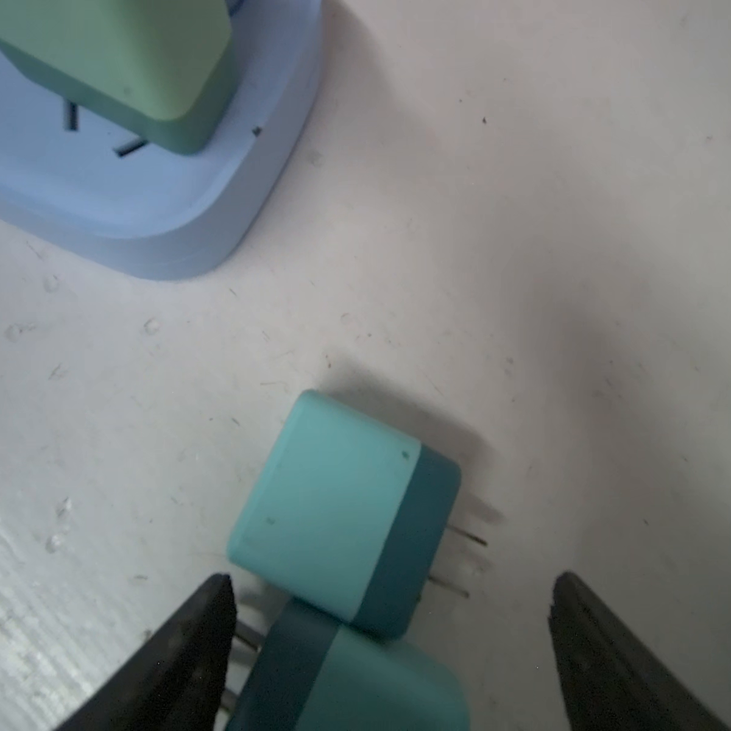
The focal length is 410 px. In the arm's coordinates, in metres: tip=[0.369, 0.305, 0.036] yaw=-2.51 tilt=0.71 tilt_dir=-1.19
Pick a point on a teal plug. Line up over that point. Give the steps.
Teal plug: at (330, 506)
Where the gripper would land: (390, 593)
Gap right in the image ~ -0.014 m
Gap up in the image ~ 0.019 m
Image right, in the arm's axes = (cos(yaw), sin(yaw)) = (cos(-2.51), sin(-2.51)) = (-0.807, -0.590)
Image up, in the arm's axes = (-sin(yaw), cos(yaw)) = (0.590, -0.807)
Move = gap right * image right + gap up * image up = -0.014 * (-0.807, -0.590) + 0.019 * (0.590, -0.807) = (0.023, -0.007) m
Target = tip + move = (0.369, 0.305) + (0.023, -0.007) = (0.392, 0.298) m
Distance to move = sqrt(0.023**2 + (-0.007)**2) = 0.024 m
Lined up before moving (within 0.02 m)? 0.024 >= 0.02, so no
